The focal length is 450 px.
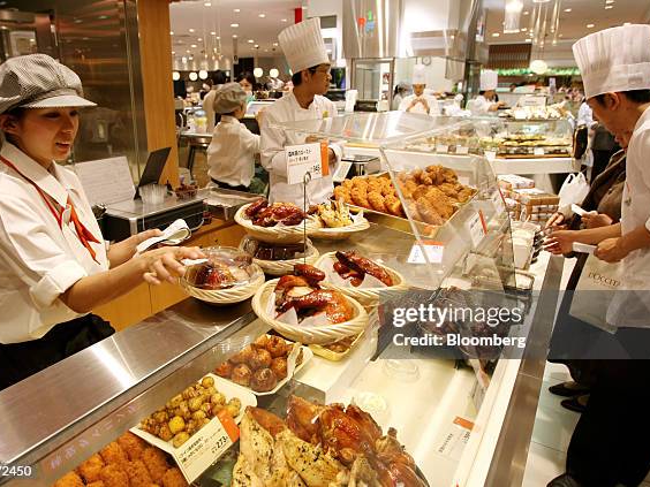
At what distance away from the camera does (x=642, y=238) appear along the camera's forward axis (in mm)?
2107

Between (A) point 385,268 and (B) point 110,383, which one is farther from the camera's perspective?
(A) point 385,268

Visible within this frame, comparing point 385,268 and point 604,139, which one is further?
point 604,139

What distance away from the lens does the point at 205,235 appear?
12.0 ft

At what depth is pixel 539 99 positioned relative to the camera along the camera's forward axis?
8.01m

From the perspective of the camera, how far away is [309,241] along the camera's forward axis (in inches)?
68.7

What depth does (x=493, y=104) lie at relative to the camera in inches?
395

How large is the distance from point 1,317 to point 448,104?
8789 mm

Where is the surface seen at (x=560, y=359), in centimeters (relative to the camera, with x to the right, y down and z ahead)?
(157, 78, 305)

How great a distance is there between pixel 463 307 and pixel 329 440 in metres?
0.70

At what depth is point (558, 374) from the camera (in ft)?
11.8

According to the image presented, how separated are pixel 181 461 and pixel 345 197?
1325mm

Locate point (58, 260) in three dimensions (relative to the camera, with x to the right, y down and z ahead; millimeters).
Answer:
(-767, 50, 1285)

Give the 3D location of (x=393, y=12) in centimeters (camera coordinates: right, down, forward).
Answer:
(109, -368, 720)

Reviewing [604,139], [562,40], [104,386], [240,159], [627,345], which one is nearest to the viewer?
[104,386]

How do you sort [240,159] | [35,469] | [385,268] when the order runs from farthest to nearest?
[240,159]
[385,268]
[35,469]

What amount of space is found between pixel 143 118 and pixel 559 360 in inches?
143

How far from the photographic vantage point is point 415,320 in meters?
1.53

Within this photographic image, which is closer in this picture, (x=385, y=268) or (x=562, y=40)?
(x=385, y=268)

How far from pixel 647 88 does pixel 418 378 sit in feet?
5.91

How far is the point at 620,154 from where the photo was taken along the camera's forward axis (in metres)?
2.84

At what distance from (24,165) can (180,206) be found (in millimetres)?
1871

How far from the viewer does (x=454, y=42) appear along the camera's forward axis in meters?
7.68
